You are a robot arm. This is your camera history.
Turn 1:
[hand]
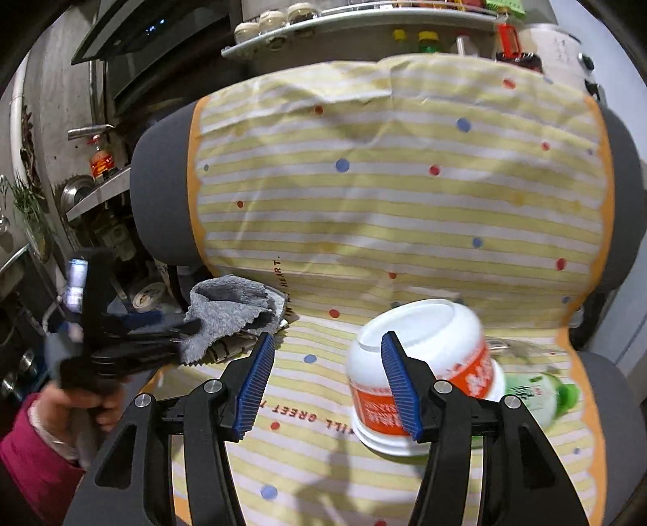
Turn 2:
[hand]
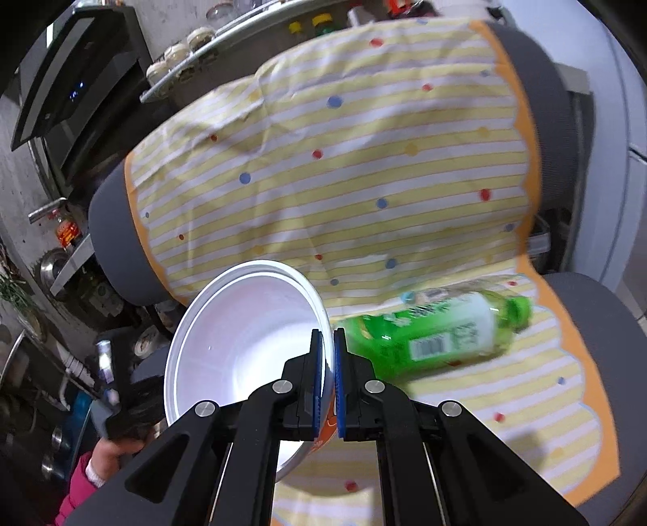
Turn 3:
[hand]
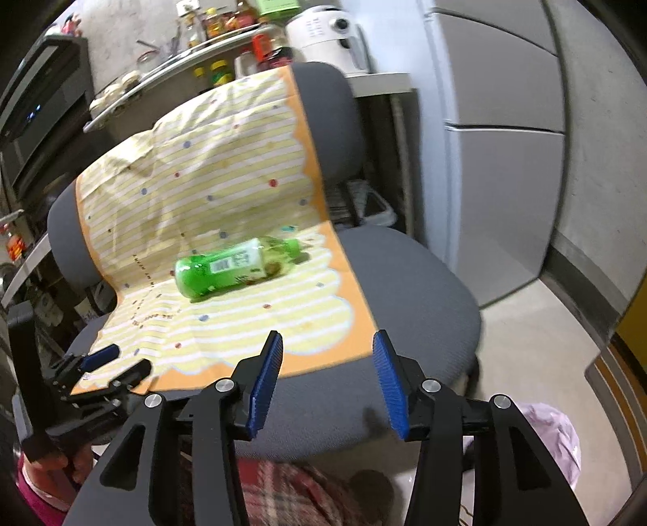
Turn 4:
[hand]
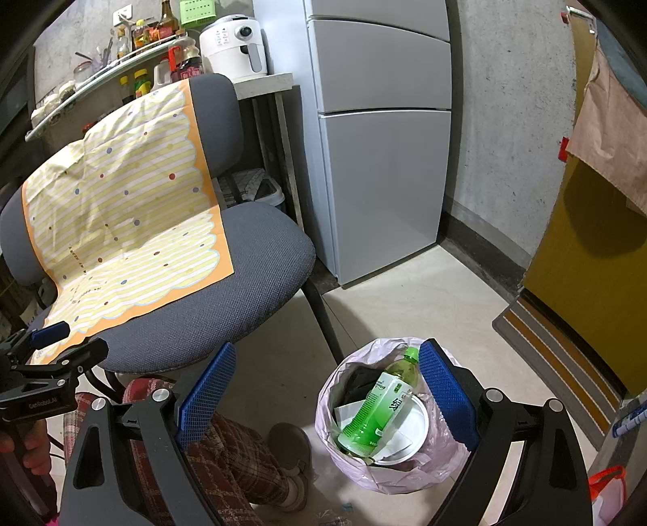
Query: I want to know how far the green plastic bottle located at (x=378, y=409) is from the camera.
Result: Depth: 35 centimeters.
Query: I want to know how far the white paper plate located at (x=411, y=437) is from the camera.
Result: 36 centimeters or so.
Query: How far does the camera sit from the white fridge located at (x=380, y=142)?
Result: The depth is 62 centimeters.
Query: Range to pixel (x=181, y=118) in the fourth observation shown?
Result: That's 41 centimeters.
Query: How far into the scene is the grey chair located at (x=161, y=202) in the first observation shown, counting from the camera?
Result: It's about 34 centimeters away.
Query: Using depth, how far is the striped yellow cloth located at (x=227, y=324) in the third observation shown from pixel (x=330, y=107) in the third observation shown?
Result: About 41 centimeters apart.
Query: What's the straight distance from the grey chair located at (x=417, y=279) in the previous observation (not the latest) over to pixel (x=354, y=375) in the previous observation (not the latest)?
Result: About 15 centimeters.
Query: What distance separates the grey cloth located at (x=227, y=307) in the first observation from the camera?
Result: About 32 centimeters.
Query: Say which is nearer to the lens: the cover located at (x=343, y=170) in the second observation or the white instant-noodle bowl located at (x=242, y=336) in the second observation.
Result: Pretty sure it's the white instant-noodle bowl.
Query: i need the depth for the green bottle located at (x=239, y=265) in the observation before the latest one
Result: The depth is 37 centimeters.
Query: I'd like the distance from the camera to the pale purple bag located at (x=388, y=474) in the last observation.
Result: 28 centimeters, roughly.
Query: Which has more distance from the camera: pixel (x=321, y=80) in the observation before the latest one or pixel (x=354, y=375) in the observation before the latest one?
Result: It's pixel (x=321, y=80) in the observation before the latest one.
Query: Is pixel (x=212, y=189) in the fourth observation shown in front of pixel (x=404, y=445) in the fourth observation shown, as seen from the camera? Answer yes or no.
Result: no
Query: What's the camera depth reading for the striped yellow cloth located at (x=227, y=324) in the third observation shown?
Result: Somewhere near 32 centimeters.
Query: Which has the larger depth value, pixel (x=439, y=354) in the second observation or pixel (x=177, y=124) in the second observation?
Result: Pixel (x=177, y=124) in the second observation, by depth.
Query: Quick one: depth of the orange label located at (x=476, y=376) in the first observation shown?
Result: Depth: 14 centimeters.
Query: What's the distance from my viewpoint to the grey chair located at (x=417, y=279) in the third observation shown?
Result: 30 centimeters, roughly.
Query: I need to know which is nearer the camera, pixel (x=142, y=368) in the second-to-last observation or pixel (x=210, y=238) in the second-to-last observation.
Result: Pixel (x=142, y=368) in the second-to-last observation is closer.
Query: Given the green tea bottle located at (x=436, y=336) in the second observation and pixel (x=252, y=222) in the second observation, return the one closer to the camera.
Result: The green tea bottle located at (x=436, y=336) in the second observation, it seems.
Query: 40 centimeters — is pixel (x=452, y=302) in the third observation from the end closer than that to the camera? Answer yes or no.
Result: yes
